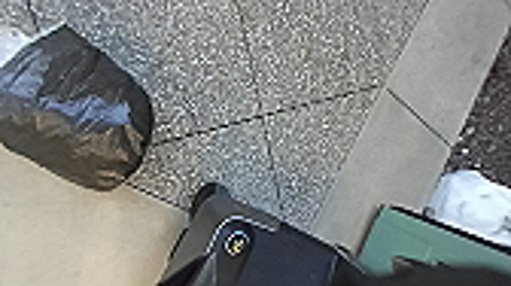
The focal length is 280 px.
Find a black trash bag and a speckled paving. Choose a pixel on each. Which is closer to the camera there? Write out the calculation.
Black trash bag: at (77, 111), depth ≈ 53.6 cm
Speckled paving: at (260, 71), depth ≈ 89.8 cm
Comparison: 53.6 < 89.8
Answer: black trash bag
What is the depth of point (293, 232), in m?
0.68
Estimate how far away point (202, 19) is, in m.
0.83
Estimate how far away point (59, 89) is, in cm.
52.3
